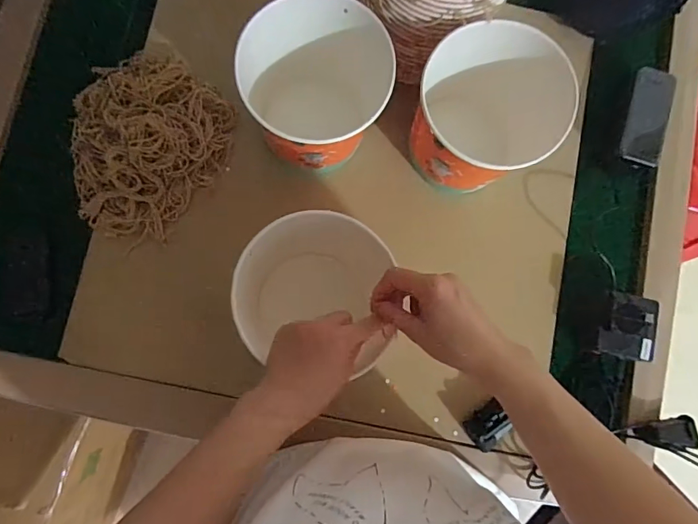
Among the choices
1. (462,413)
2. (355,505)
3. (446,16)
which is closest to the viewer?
(355,505)

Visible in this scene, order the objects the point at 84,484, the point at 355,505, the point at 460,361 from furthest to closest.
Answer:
1. the point at 84,484
2. the point at 460,361
3. the point at 355,505

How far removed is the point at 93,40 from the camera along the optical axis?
0.59 m

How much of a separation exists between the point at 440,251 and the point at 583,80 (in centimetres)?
31.6

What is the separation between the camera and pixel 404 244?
58.3cm

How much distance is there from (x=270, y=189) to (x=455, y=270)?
0.27 metres

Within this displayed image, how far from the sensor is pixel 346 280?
22.51 inches

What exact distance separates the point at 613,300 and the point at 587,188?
156mm

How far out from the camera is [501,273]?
58.7 cm

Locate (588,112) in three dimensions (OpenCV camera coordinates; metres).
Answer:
(0.324, -0.202, 0.621)

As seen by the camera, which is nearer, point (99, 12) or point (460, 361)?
point (460, 361)

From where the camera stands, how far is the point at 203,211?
54.4cm

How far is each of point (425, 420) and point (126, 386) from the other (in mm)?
359

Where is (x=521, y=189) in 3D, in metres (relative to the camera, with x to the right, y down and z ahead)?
(0.227, -0.094, 0.597)

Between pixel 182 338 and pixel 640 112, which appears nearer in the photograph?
pixel 182 338

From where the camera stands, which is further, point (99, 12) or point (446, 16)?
point (99, 12)

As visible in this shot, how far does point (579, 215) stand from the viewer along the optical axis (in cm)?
60.0

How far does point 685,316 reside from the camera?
1.66m

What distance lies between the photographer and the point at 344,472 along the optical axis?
14.10 inches

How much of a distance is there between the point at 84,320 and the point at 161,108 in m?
0.27

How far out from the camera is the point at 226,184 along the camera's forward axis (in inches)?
22.00

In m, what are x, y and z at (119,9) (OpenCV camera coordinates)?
(-0.314, -0.344, 0.600)

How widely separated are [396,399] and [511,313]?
186 mm
